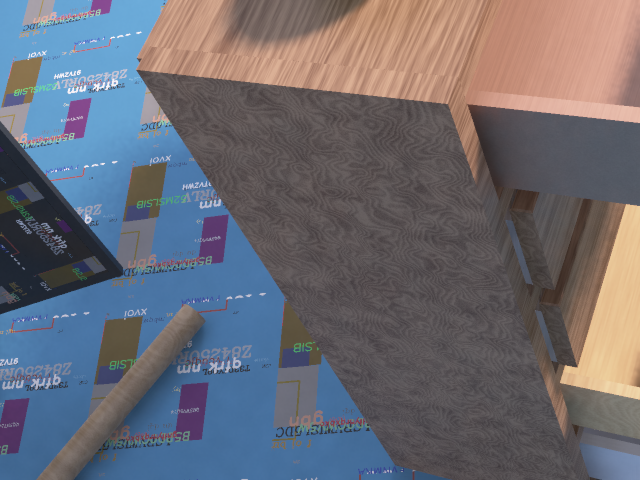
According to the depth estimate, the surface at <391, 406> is 84.1 centimetres from the camera.
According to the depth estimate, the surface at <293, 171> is 59.8 centimetres from the camera.
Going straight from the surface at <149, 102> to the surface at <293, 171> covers 69.2 centimetres.
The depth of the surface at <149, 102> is 126.1 centimetres.
